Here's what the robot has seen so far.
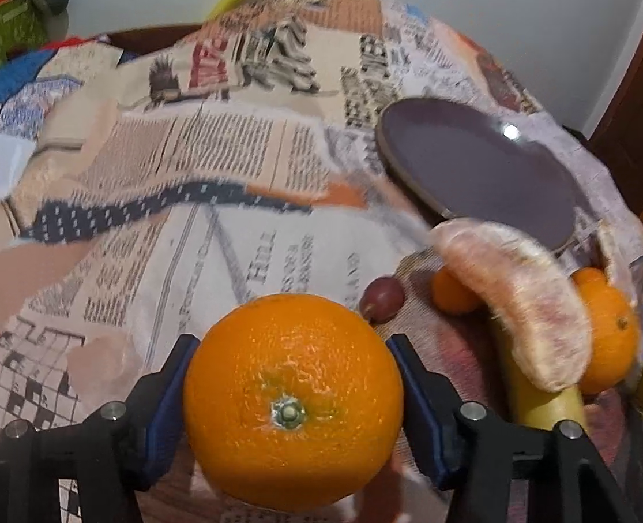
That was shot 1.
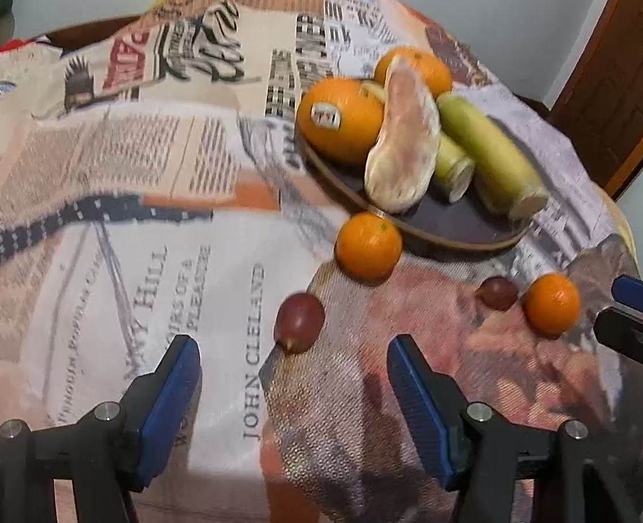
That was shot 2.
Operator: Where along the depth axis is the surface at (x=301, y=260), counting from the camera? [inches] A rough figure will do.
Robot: Roughly 7 inches from the viewpoint.
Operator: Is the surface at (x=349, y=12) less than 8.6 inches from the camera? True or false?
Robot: false
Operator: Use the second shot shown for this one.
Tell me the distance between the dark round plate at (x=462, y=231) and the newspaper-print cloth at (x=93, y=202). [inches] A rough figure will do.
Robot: That's roughly 9 inches.
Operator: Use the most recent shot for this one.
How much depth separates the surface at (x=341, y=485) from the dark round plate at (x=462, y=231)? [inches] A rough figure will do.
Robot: 4 inches more distance.
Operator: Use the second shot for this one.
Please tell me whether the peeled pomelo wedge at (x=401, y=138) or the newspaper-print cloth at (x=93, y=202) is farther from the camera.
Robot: The peeled pomelo wedge is farther.
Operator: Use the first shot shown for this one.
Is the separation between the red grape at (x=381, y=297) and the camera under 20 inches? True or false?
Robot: true
